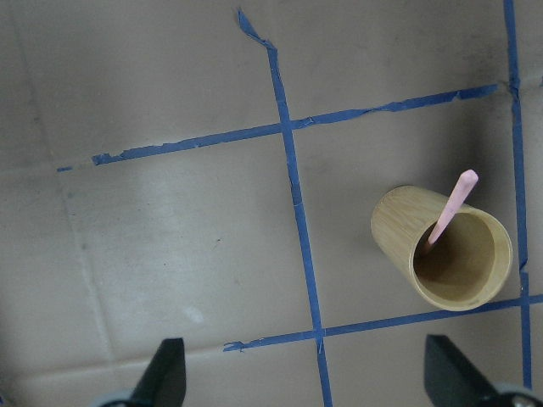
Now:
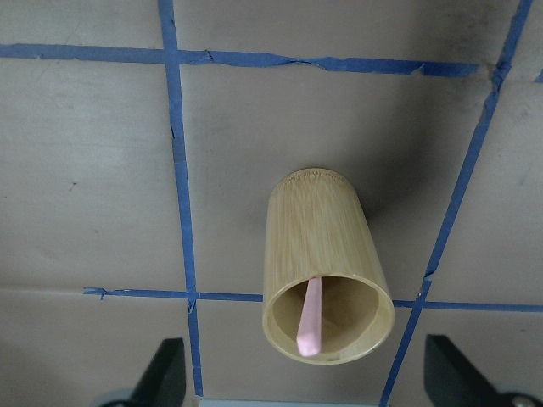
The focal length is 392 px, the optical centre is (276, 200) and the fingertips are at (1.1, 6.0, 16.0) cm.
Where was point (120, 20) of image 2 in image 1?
[250, 110]
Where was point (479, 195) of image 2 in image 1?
[536, 181]
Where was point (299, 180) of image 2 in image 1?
[394, 193]
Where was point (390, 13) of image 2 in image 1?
[426, 65]
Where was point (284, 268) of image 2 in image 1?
[414, 226]
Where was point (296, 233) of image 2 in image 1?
[411, 209]
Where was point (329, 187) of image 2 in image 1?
[420, 190]
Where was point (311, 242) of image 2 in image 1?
[426, 206]
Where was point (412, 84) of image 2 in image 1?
[455, 107]
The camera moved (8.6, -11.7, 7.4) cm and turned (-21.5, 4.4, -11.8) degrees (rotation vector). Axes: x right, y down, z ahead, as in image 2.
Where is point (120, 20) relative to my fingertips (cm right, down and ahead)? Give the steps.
Match in image 1: (250, 110)
Lens distortion: small
Without the rotation = (250, 110) rotated by (21.5, -4.4, 11.8) degrees = (252, -77)
Disparity in x = 252 - 120 = 132 px
Pixels from centre = 252 - 276 = -24 px
Depth = (focal length * move right - pixels from centre * move ahead) / disparity = (392 * 8.6 - (-24) * 7.4) / 132 = (3371.2 - (-177.6)) / 132 = 3548.8 / 132 = 26.9 cm
Right of the camera = (x - centre x) * depth / focal length = (120 - 276) * 26.9 / 392 = -10.7 cm
Down from the camera = (y - centre y) * depth / focal length = (20 - 200) * 26.9 / 392 = -12.4 cm
From the fingertips = (right, down, depth) - fingertips = (-10.7, -12.4, 26.9) - (1.1, 6.0, 16.0) = (-11.8, -18.4, 10.9) cm
Between the fingers? no
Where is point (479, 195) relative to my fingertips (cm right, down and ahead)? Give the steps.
Match in image 1: (536, 181)
Lens distortion: small
Without the rotation = (536, 181) rotated by (21.5, -4.4, 11.8) degrees = (523, 84)
Disparity in y = 84 - 195 = -111 px
Pixels from centre = 84 - 200 = -116 px
Depth = (focal length * move down - pixels from centre * move ahead) / disparity = (392 * (-11.7) - (-116) * 7.4) / (-111) = (-4586.4 - (-858.4)) / (-111) = -3728 / (-111) = 33.6 cm
Right of the camera = (x - centre x) * depth / focal length = (479 - 276) * 33.6 / 392 = 17.4 cm
Down from the camera = (y - centre y) * depth / focal length = (195 - 200) * 33.6 / 392 = -0.4 cm
From the fingertips = (right, down, depth) - fingertips = (17.4, -0.4, 33.6) - (1.1, 6.0, 16.0) = (16.3, -6.4, 17.6) cm
Between the fingers? no
